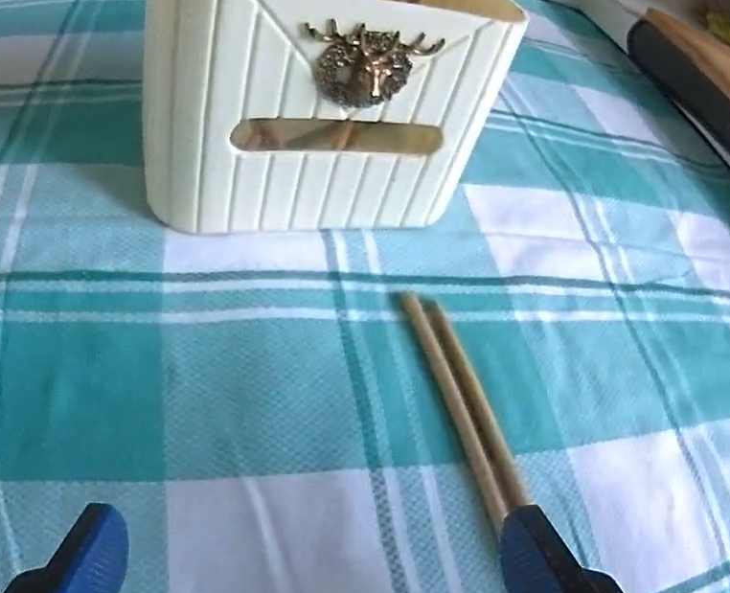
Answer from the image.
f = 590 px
* **the surface at (253,516) distance to camera:** 7.7 in.
* **depth to the surface at (663,566):** 8.7 in.
* **the surface at (184,64) distance to camera:** 8.1 in.
* **depth of the surface at (531,280):** 12.4 in.
* **the surface at (314,218) depth (from camera):** 11.4 in.
* **lens-to-surface at (25,488) distance:** 6.9 in.
* **the surface at (663,566)–the surface at (531,280) distance:** 6.4 in.
* **the surface at (595,10) observed depth:** 26.8 in.
